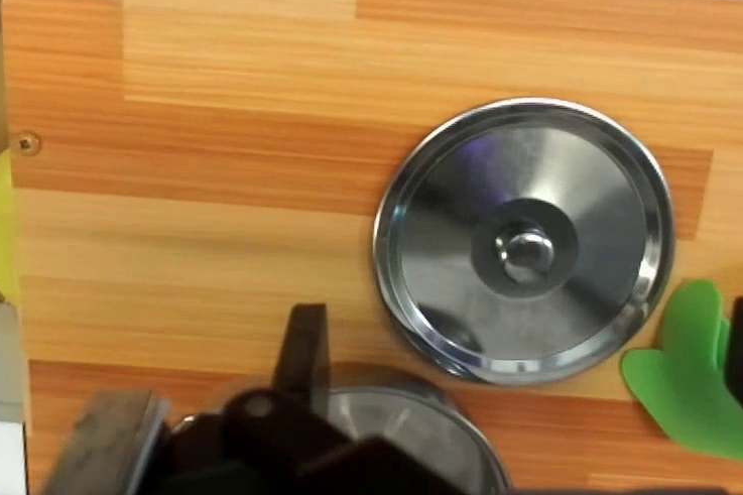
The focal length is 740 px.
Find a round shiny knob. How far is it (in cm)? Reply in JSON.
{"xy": [524, 248], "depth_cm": 24.3}
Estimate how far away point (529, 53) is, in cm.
22.9
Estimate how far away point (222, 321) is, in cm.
25.0
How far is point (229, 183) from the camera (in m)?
0.24
